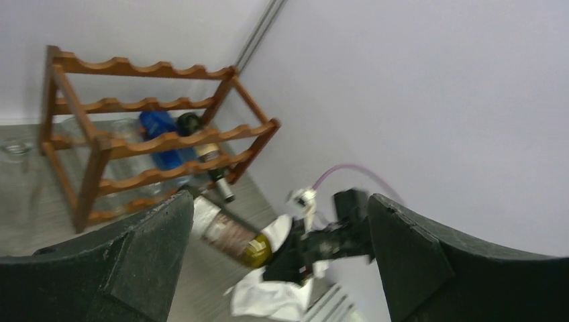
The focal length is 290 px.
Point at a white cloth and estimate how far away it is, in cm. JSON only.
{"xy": [275, 300], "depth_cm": 71.5}
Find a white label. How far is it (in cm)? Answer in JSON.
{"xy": [206, 210], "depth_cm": 51.1}
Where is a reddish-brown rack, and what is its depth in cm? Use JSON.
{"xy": [109, 147], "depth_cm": 43.0}
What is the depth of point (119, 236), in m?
0.086
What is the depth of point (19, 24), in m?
0.526
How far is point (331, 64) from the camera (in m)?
0.780
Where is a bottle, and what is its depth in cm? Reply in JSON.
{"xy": [220, 228], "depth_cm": 50.8}
